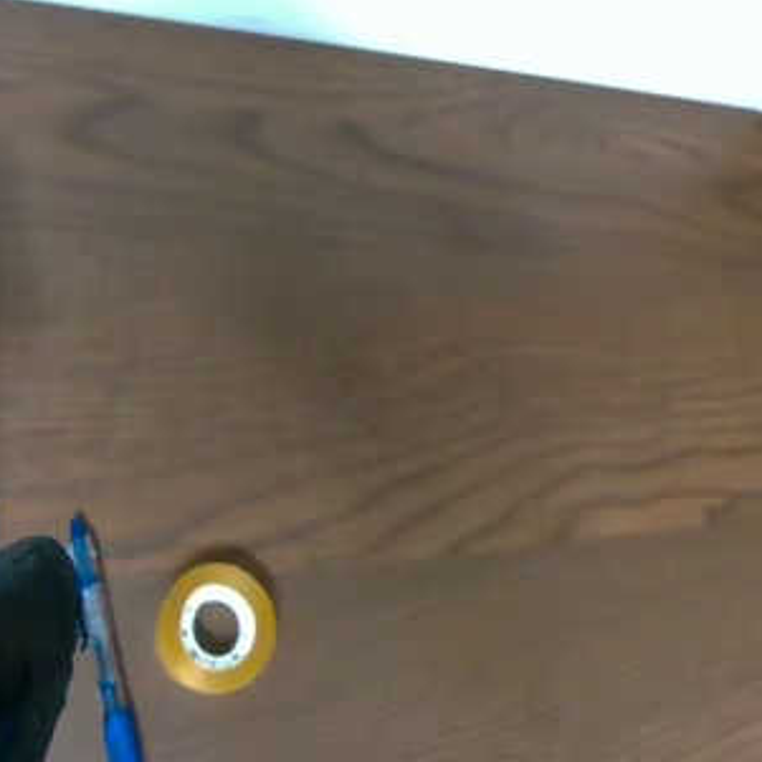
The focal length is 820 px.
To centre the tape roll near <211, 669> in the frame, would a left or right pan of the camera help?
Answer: Left
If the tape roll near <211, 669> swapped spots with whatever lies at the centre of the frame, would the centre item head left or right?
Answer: Left
